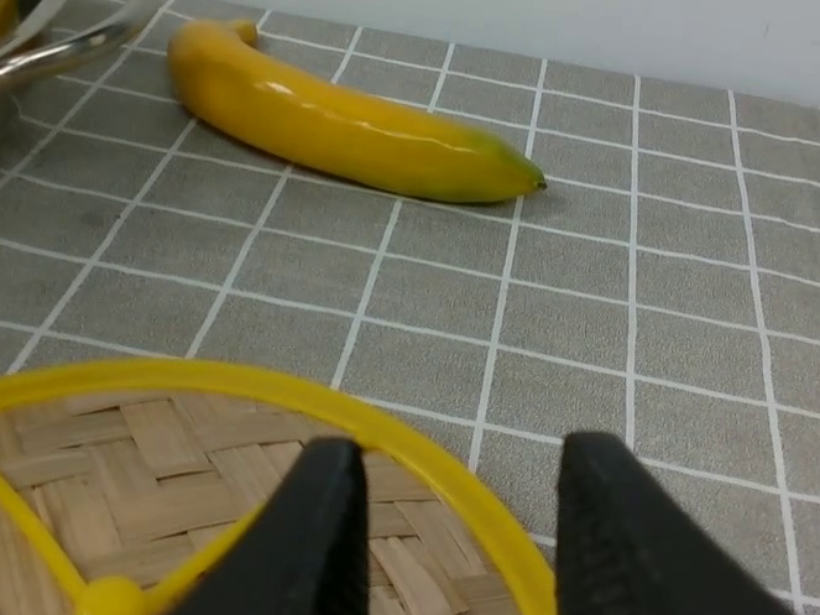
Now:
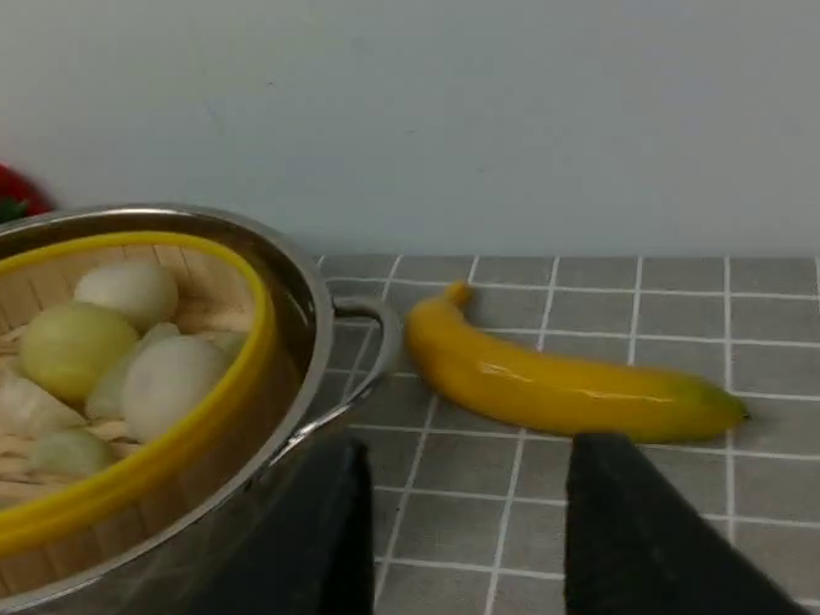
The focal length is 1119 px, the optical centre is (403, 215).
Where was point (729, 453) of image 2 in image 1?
[514, 223]
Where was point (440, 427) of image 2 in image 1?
[190, 151]
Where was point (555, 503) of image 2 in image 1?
[311, 238]
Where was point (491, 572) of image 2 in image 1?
[219, 291]
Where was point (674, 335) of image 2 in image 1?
[476, 115]
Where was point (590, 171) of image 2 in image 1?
out of view
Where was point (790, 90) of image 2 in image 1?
out of view
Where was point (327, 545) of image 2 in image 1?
on the gripper
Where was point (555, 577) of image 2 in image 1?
[297, 306]
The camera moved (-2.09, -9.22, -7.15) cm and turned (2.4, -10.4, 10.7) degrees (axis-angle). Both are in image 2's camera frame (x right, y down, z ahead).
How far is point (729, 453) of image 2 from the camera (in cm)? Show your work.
Same point in image 1: (514, 223)
Lens distortion: small
Corrected for the turn = (514, 223) rotated by (-2.4, 10.4, -10.7) degrees = (728, 230)
Disparity in y = 230 - 453 = -223 px
Pixels from centre = 230 - 215 = 15 px
Depth = (focal length * move down - pixels from centre * move ahead) / disparity = (1119 * (-9.22) - 15 * (-7.15)) / (-223) = (-10317.18 - (-107.25)) / (-223) = -10209.93 / (-223) = 45.8 cm
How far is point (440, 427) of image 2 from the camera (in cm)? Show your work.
Same point in image 1: (190, 151)
Lens distortion: small
Corrected for the turn = (190, 151) rotated by (-2.4, 10.4, -10.7) degrees = (391, 220)
Disparity in y = 220 - 427 = -207 px
Pixels from centre = 220 - 215 = 5 px
Depth = (focal length * move down - pixels from centre * move ahead) / disparity = (1119 * (-9.22) - 5 * (-7.15)) / (-207) = (-10317.18 - (-35.75)) / (-207) = -10281.43 / (-207) = 49.7 cm
